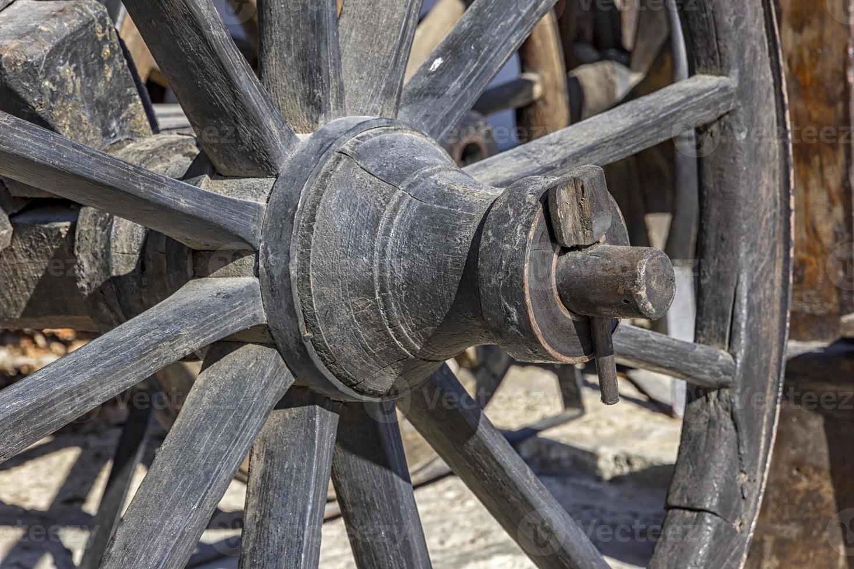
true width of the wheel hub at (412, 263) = 0.3 metres
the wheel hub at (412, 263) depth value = 1.5 metres
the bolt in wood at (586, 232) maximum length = 0.2 metres
